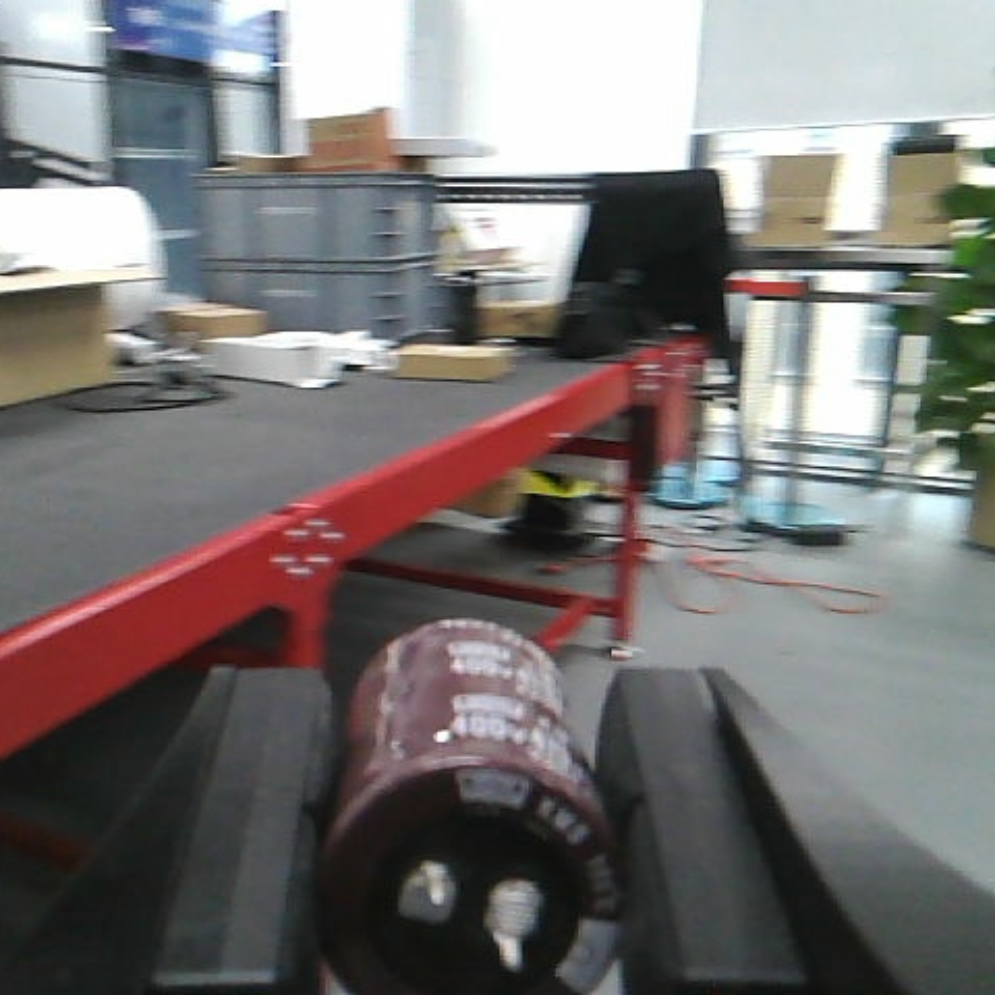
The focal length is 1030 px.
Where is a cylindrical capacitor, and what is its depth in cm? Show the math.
Pixel: (467, 755)
Endpoints: (334, 806), (602, 806)
Size in the image = 602 - 334 = 268 px
True size ≈ 2.6 cm
Depth = focal length · true size / size in the image = 1030 · 2.6 / 268 = 10.0 cm
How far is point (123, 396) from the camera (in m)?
2.06
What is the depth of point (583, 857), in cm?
10.2
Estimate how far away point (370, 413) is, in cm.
183.8
